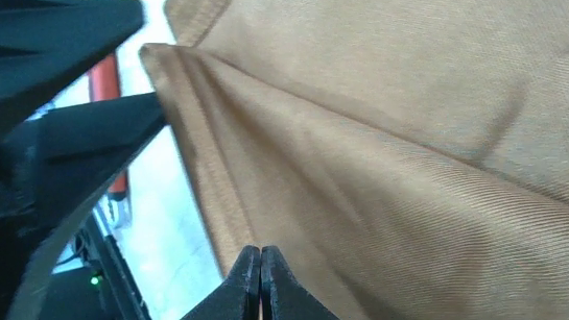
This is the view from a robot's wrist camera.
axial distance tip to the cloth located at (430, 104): 0.9 cm
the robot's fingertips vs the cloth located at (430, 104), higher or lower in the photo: lower
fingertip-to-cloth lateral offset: 4.3 cm to the right
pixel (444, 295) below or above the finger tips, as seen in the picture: below
